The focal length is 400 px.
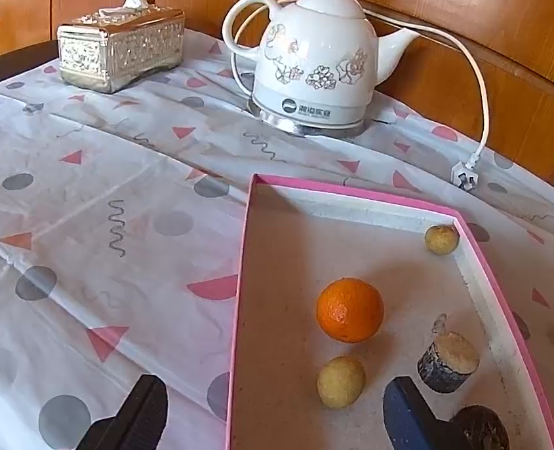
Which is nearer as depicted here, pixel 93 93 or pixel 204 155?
pixel 204 155

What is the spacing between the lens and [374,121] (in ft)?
1.80

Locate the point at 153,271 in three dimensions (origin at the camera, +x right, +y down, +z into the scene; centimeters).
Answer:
(-8.3, 3.0, 26.2)

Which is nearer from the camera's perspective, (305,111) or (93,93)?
(305,111)

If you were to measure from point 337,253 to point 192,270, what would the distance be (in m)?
0.11

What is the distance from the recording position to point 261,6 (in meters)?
0.57

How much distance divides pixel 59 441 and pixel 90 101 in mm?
434

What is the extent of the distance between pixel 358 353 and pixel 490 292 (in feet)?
0.40

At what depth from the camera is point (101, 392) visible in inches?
7.27

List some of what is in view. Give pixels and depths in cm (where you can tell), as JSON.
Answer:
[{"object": "pink-rimmed tray", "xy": [244, 317]}, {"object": "silver tissue box", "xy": [120, 48], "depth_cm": 48.1}, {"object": "dark round fruit", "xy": [484, 428], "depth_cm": 17.5}, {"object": "cut dark-skinned stub", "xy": [448, 361], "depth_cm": 20.8}, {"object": "white electric kettle", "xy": [314, 65], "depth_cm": 42.3}]

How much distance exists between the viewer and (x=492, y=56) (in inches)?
18.21

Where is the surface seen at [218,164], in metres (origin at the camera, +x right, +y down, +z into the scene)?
(-0.056, -0.060, 0.386)

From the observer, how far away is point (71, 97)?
0.48 m

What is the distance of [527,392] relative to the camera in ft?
0.67

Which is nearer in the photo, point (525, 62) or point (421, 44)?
point (525, 62)

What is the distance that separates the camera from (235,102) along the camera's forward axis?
514mm

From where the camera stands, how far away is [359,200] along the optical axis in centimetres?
33.4

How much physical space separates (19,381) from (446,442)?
0.696ft
